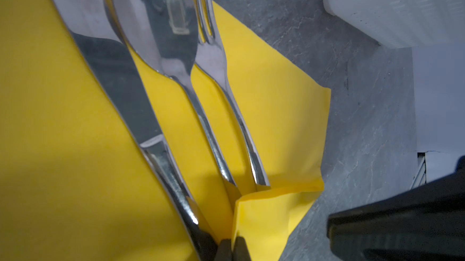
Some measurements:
[request] how far left right up down to get on the thin bright yellow paper napkin located at x=40, y=156
[reply] Correction is 6.4 centimeters to the left and 5.7 centimeters up.
[request] Say the depth of the thin bright yellow paper napkin located at x=40, y=156.
[reply] 6.2 centimeters, roughly.
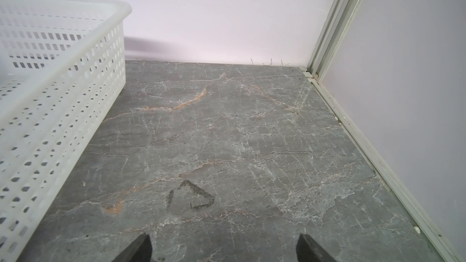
[request] how far left right up down to get on the white basket located at x=41, y=117
[reply] Correction is 14.6 centimeters to the left and 4.4 centimeters up.
[request] Say the depth of the white basket located at x=41, y=117.
[reply] 13.9 centimeters, roughly.
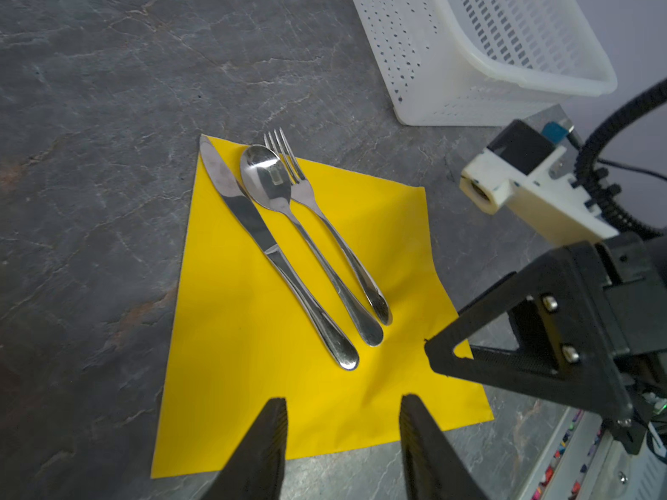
[request] Say the depth of the utensils located at x=323, y=267.
[reply] 21.7 centimeters, roughly.
